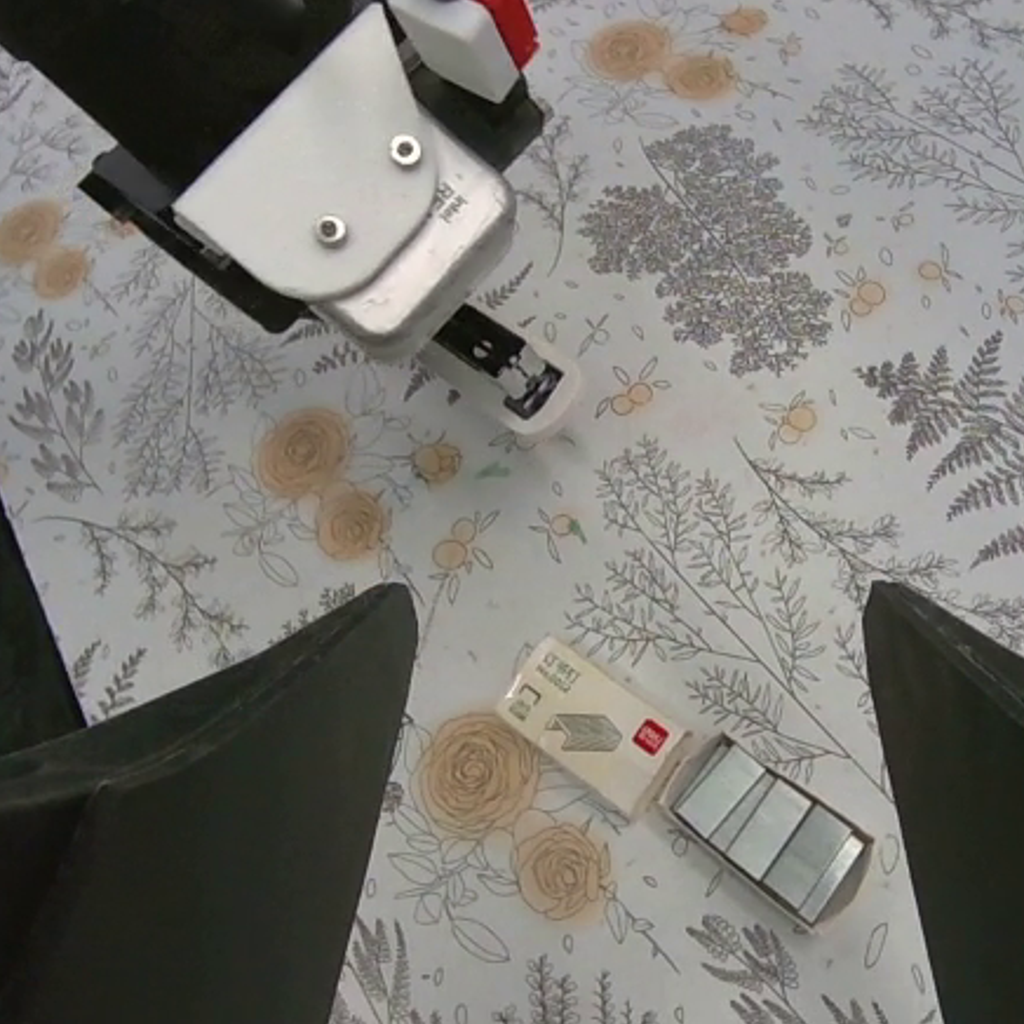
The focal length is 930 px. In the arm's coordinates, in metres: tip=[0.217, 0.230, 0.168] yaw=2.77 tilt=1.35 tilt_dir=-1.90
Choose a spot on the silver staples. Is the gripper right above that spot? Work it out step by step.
Silver staples: at (764, 830)
Going straight down, the gripper lands at: (720, 766)
Gap right in the image ≈ 0.012 m
Gap up in the image ≈ -0.018 m
Image right, in the arm's axes = (cos(yaw), sin(yaw)) = (cos(2.77), sin(2.77)) = (-0.932, 0.363)
Image up, in the arm's axes = (-sin(yaw), cos(yaw)) = (-0.363, -0.932)
Move = gap right × image right + gap up × image up = 0.012 × (-0.932, 0.363) + (-0.018) × (-0.363, -0.932) = (-0.005, 0.021) m
Goal = tip + move = (0.217, 0.230) + (-0.005, 0.021) = (0.212, 0.251) m
Distance to move = √((-0.005)² + 0.021²) = 0.022 m
Lined up (within 0.02 m)? 0.022 ≥ 0.02, so no
